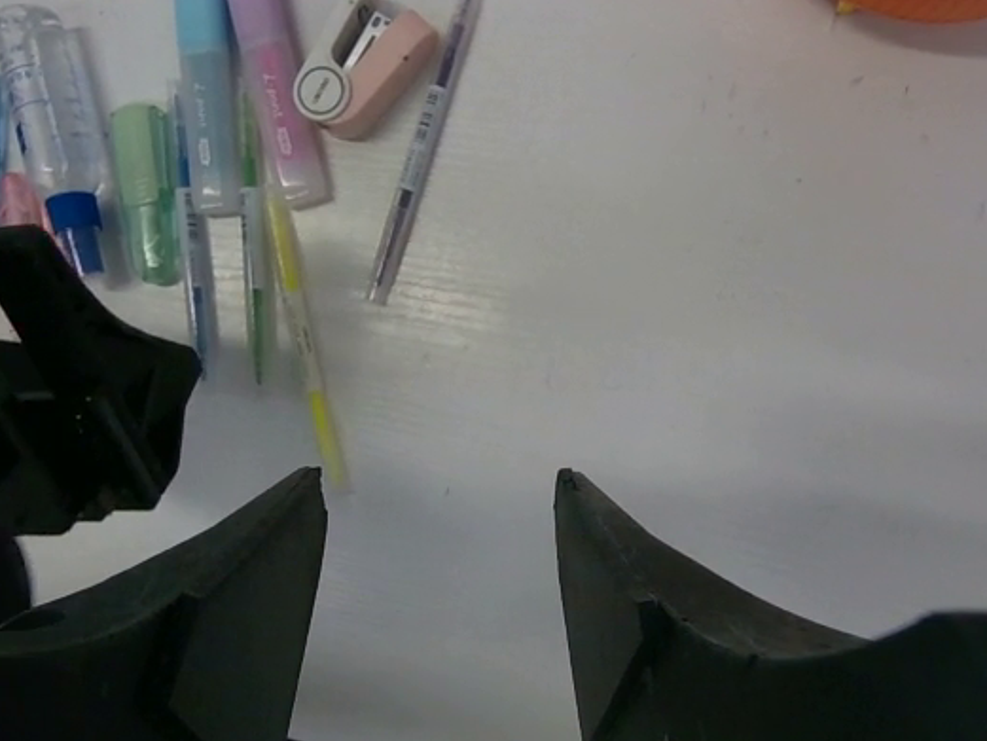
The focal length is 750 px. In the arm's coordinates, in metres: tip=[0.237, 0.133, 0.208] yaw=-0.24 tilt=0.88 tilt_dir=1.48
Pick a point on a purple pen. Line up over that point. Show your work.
Purple pen: at (421, 133)
Spot straight below the gripper: (532, 431)
Offset right in the image ≈ -0.050 m
Offset up in the image ≈ 0.135 m
Image right, in the arm's axes = (cos(yaw), sin(yaw)) = (cos(-0.24), sin(-0.24)) = (0.971, -0.238)
Image up, in the arm's axes = (-sin(yaw), cos(yaw)) = (0.238, 0.971)
Move = offset right × image right + offset up × image up = -0.050 × (0.971, -0.238) + 0.135 × (0.238, 0.971) = (-0.016, 0.143) m
New position = tip + move = (0.237, 0.133) + (-0.016, 0.143) = (0.221, 0.276) m
Length of the move = √((-0.016)² + 0.143²) = 0.144 m
Lined up already (within 0.02 m)? 0.144 ≥ 0.02, so no
